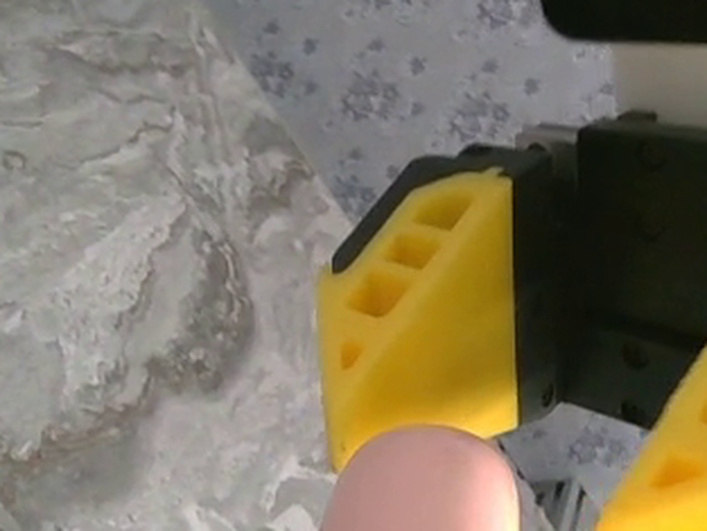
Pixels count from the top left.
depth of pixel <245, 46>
71.8 cm
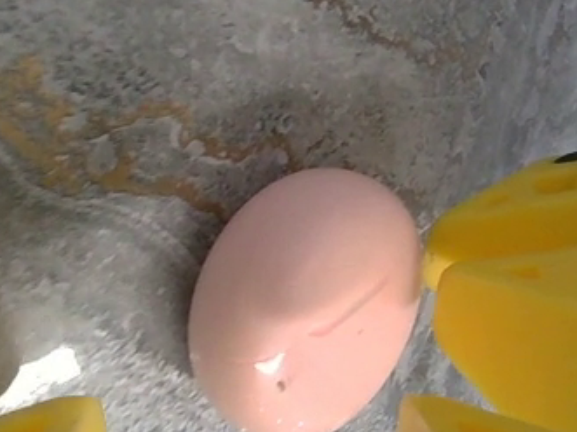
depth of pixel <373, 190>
12.3 cm
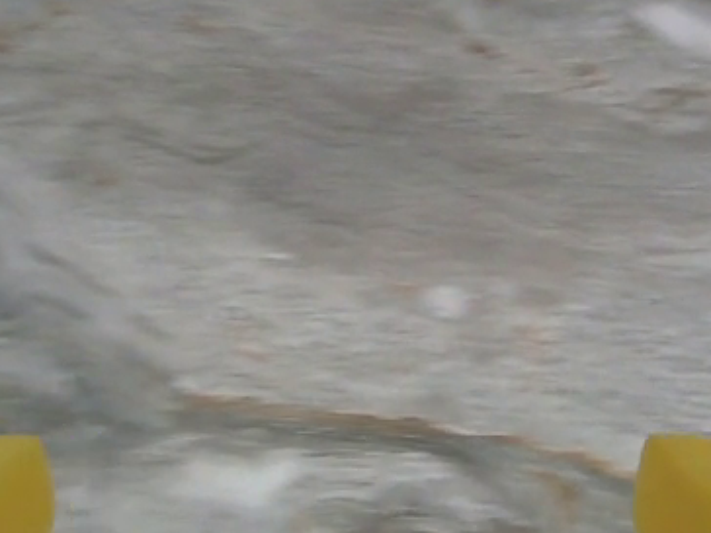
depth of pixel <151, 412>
24.2 cm
